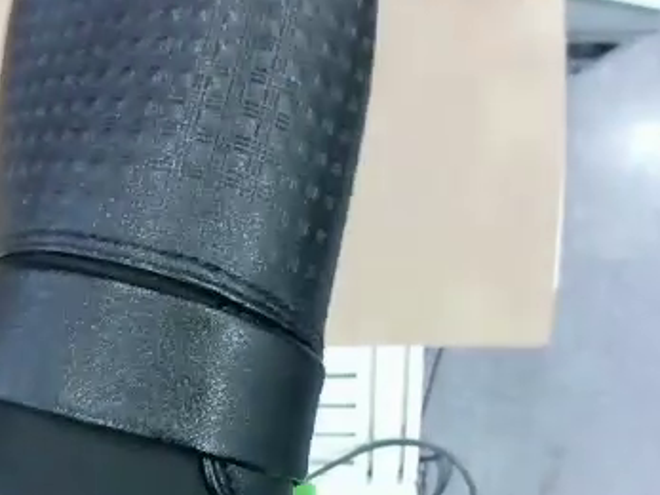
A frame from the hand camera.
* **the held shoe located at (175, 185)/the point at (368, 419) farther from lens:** The point at (368, 419).
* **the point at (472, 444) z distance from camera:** 1445 millimetres.
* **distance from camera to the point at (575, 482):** 1466 millimetres.
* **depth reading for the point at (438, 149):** 444 millimetres.
